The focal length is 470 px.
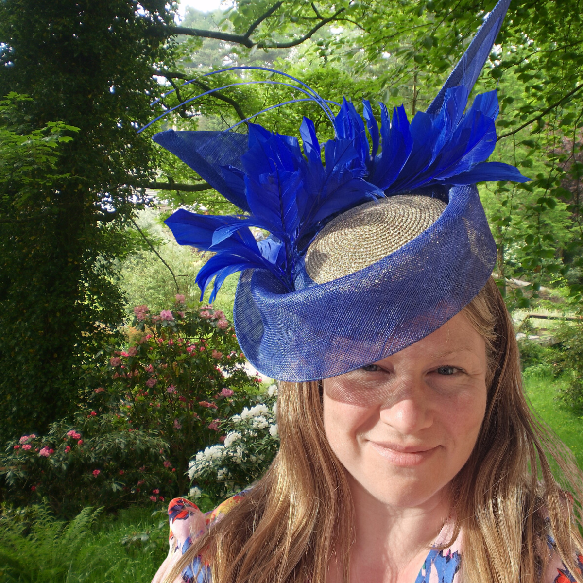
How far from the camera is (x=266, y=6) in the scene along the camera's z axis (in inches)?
294

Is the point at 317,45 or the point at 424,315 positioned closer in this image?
the point at 424,315

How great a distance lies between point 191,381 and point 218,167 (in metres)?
4.24

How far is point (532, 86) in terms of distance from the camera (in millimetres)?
3582

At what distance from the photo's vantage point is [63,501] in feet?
14.0

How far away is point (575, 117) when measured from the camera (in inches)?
154

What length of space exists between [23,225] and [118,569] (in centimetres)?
464

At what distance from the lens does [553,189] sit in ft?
10.7

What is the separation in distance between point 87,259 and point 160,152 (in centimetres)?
242

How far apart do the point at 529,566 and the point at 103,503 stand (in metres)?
4.28

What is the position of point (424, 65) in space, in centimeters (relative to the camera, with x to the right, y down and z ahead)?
(106, -180, 373)

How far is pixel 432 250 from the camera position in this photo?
84 centimetres

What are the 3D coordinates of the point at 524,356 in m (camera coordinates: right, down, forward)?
(5.32, 1.49, 10.69)

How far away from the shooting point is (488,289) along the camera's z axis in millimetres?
1100

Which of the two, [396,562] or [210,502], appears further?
[210,502]

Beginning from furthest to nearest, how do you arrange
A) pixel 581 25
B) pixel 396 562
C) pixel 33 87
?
pixel 33 87 > pixel 581 25 > pixel 396 562

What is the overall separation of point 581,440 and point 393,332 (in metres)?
7.04

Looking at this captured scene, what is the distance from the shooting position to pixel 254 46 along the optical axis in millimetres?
7832

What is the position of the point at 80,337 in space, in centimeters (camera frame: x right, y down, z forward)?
(-274, 60, 607)

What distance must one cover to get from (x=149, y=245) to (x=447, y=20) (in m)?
5.34

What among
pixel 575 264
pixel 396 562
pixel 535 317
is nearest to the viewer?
pixel 396 562

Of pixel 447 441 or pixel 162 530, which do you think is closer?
pixel 447 441

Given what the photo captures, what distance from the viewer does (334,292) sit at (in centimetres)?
85
